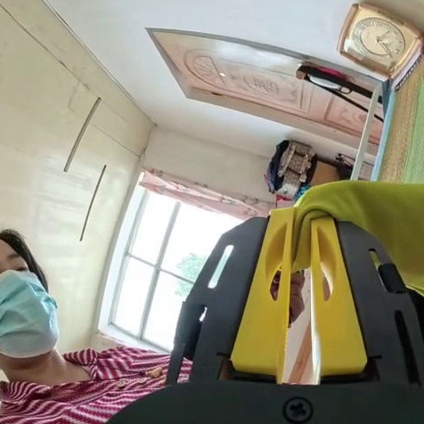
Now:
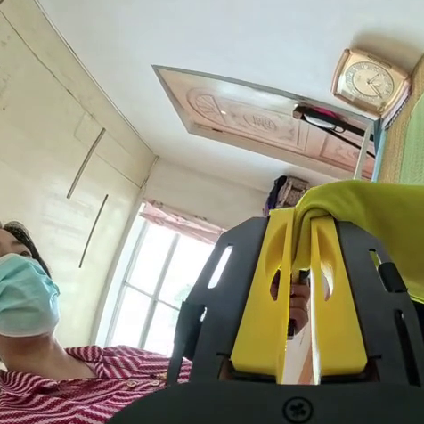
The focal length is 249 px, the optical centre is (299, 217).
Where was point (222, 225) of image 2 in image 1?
[223, 193]
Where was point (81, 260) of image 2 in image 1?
[82, 233]
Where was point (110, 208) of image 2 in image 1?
[108, 179]
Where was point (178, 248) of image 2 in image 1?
[179, 216]
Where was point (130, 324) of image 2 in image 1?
[133, 295]
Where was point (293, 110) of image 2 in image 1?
[296, 70]
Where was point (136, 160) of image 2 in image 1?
[134, 129]
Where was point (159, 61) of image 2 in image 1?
[154, 24]
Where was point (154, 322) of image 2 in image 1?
[157, 291]
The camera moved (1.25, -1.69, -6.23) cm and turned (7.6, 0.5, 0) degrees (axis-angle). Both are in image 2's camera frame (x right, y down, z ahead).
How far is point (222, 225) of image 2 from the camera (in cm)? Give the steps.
Match in image 1: (223, 193)
Lens distortion: small
Corrected for the turn = (223, 193) rotated by (-7.6, -0.5, 0) degrees = (221, 226)
Disparity in x = 221 - 222 = -1 px, too small to triangulate
Depth by eye: about 321.0 cm
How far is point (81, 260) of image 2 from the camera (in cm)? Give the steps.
Match in image 1: (82, 233)
Lens distortion: too large to triangulate
Depth by eye: about 232.8 cm
